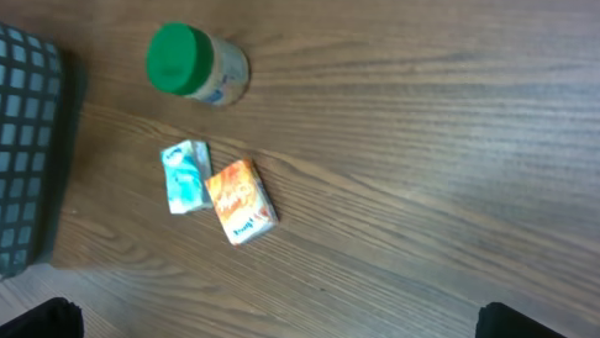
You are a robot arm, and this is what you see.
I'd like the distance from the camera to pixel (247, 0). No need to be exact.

43 cm

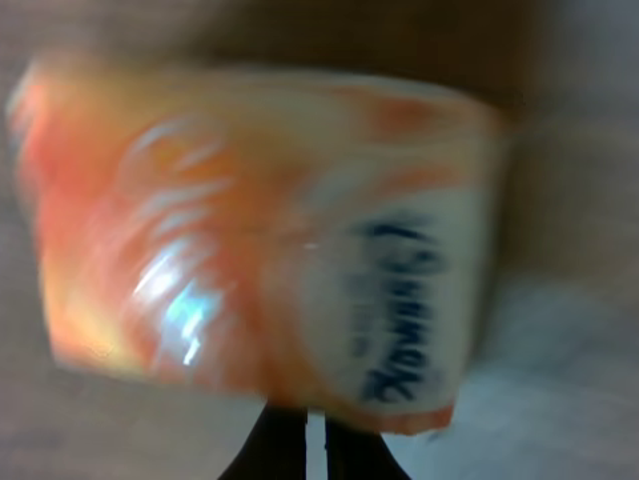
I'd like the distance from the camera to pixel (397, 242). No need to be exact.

6 cm

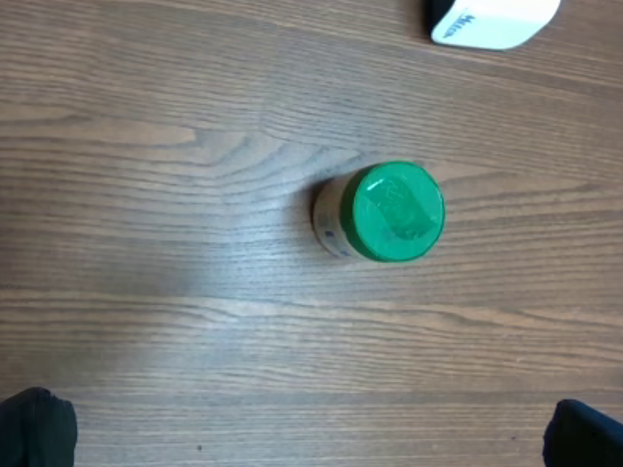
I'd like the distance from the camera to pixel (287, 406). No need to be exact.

39 cm

